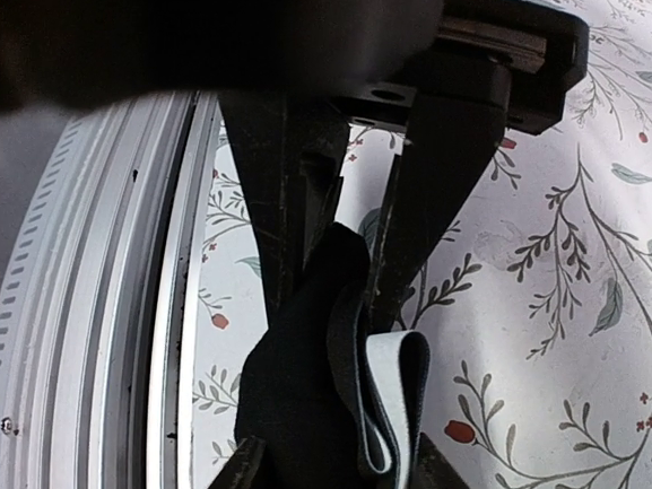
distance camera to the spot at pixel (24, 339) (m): 0.176
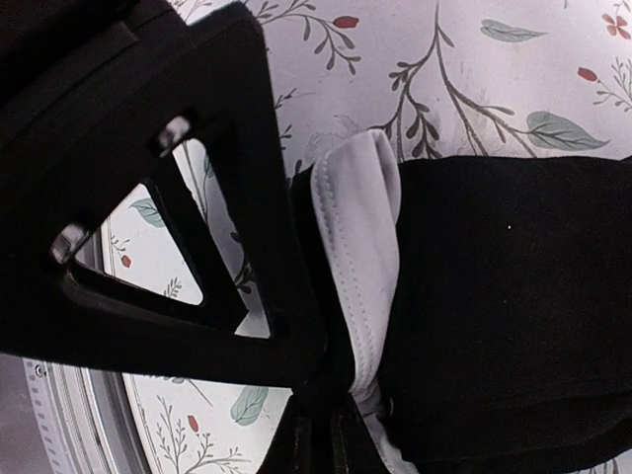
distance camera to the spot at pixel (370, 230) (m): 0.083
